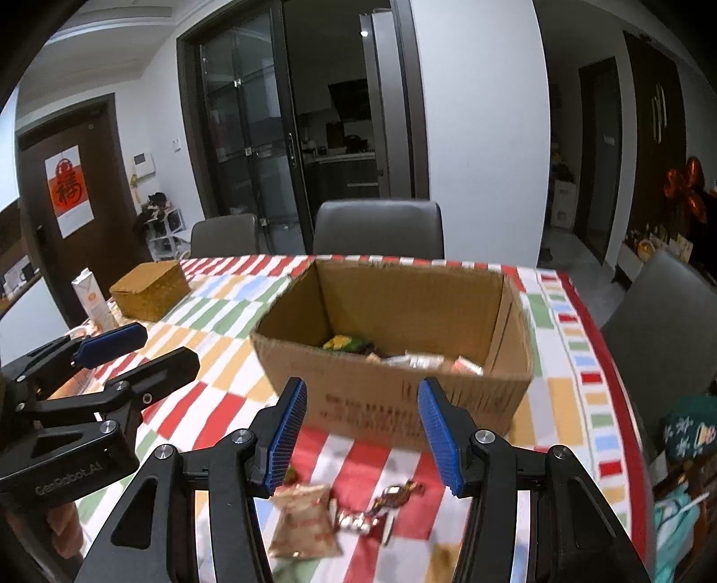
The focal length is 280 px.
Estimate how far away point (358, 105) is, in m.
2.793
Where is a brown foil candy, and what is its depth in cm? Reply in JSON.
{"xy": [304, 529], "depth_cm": 18.0}
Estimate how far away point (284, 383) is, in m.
0.251
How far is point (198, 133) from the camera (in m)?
1.398
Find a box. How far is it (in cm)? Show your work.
Location: (454, 312)
Endpoints: (385, 445), (397, 263)
Size in pixels = √((397 - 385)² + (445 - 263)²) = 182 px
Real size ≈ 19.9 cm
Depth = focal length × real size / size in pixels = 280 × 19.9 / 182 = 30.6 cm
